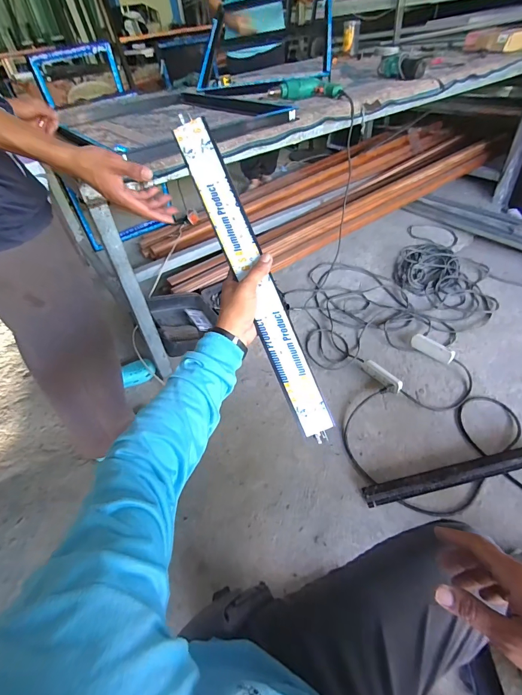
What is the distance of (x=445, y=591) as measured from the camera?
13.18 inches

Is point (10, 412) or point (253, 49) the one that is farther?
point (253, 49)

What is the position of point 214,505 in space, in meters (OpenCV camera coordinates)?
(-0.133, 0.451, 0.987)

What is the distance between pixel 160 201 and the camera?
1.937 ft

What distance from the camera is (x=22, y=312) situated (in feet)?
2.412

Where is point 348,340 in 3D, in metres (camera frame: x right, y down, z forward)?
(0.360, -0.028, 1.417)

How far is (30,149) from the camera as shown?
0.487m

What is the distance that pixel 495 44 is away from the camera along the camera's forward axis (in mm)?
1714

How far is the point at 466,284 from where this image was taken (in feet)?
5.363

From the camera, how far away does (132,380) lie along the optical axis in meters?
1.322

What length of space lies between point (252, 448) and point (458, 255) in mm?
1506

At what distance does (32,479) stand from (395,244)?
1.982 meters

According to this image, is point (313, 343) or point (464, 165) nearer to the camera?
point (313, 343)

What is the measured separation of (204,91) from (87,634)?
1959 millimetres

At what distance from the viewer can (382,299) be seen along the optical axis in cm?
159.6

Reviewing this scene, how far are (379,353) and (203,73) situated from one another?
1.516m

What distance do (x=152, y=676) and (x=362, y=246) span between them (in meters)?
2.023

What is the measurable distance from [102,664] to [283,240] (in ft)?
6.331

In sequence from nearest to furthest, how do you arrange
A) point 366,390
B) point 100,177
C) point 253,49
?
point 100,177
point 366,390
point 253,49

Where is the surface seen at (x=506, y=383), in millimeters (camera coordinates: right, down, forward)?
(862, 125, 1211)

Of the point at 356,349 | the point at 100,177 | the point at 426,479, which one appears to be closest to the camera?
the point at 100,177

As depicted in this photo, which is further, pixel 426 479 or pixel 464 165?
pixel 464 165

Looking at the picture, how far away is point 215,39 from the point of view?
172.1cm
